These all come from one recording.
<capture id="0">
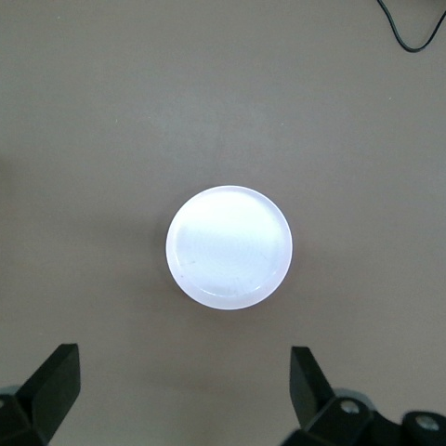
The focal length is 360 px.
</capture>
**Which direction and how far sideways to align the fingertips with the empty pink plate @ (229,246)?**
Right by 3.9 cm.

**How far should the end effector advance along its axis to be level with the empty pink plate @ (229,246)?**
37.7 cm.

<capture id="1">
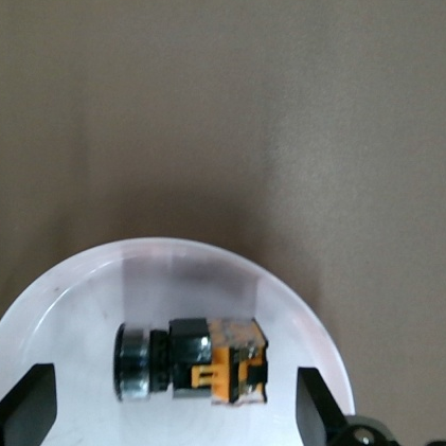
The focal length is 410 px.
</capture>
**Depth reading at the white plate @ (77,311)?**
20.7 cm.

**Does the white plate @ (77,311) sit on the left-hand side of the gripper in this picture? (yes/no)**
Yes.

